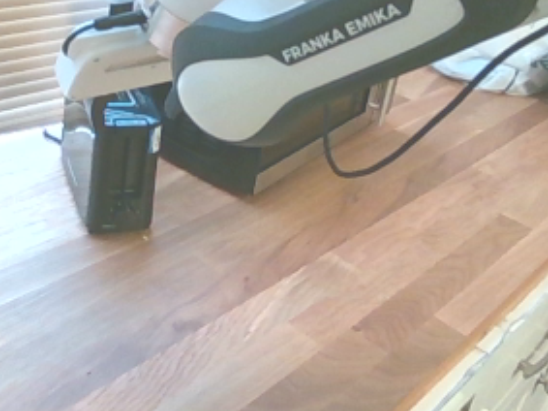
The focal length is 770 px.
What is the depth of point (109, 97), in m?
0.722
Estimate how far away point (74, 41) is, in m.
0.627
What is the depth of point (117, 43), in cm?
63.8
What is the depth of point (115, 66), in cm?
66.6
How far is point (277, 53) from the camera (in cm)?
47.0
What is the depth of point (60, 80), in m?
0.669
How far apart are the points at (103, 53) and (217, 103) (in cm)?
16.7
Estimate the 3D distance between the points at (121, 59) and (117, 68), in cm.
1.6
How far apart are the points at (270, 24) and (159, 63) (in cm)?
23.2
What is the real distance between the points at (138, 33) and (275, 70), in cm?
20.7
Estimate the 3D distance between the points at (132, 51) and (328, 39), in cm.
24.5
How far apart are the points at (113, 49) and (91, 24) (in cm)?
2.9
